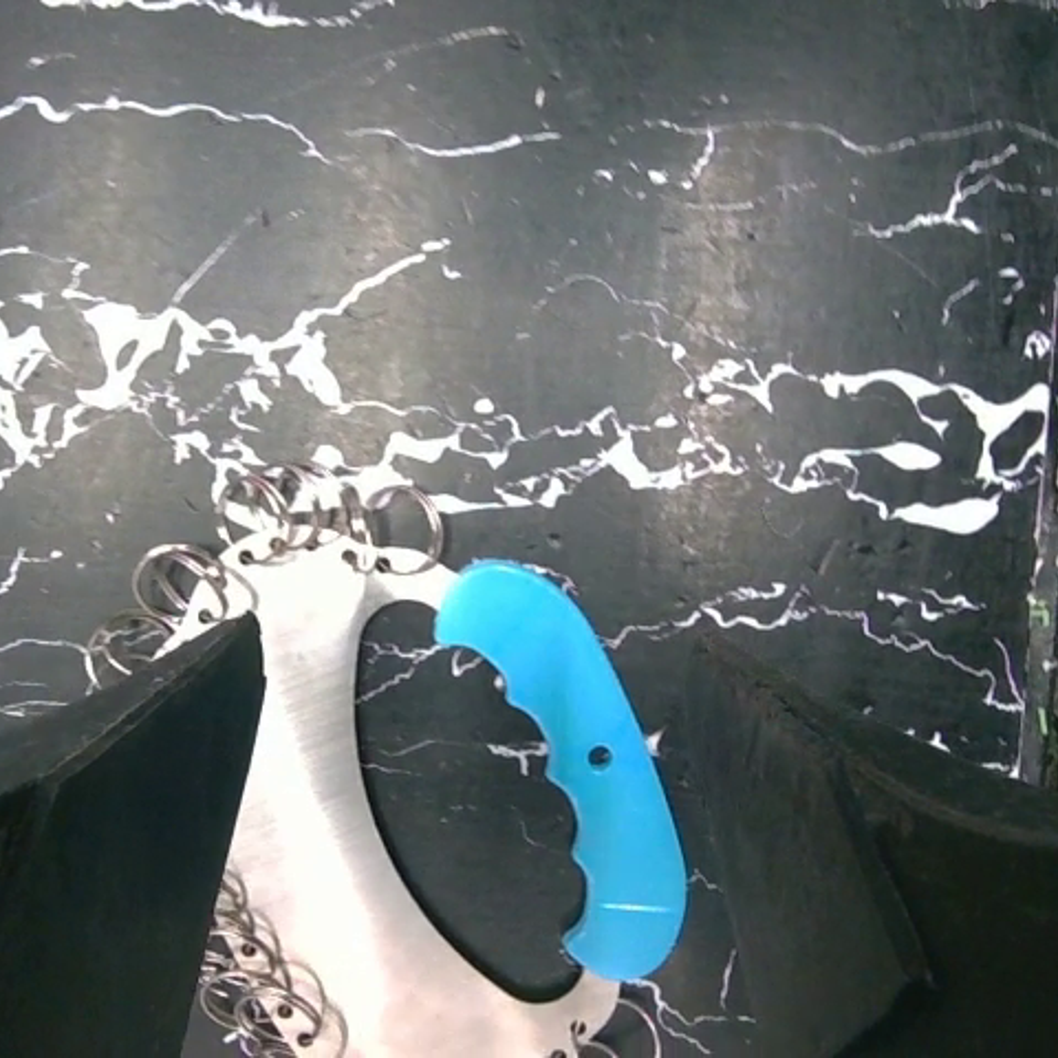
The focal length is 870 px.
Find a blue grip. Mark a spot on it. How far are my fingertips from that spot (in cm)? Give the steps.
Where the fingertips would meet: pixel (462, 645), depth ~ 14.9 cm
Blue grip: pixel (501, 611), depth ~ 22.1 cm
Ahead = object depth - fingertip depth = 22.1 - 14.9 = 7.2 cm
Right of the fingertips ~ 0.9 cm
Down from the fingertips ~ 0.1 cm
Total distance = sqrt(ahead**2 + right**2 + down**2) = sqrt(7.2**2 + 0.9**2 + 0.1**2) = 7.3 cm
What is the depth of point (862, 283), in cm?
21.9
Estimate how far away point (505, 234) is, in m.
0.221
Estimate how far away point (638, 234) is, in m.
0.220
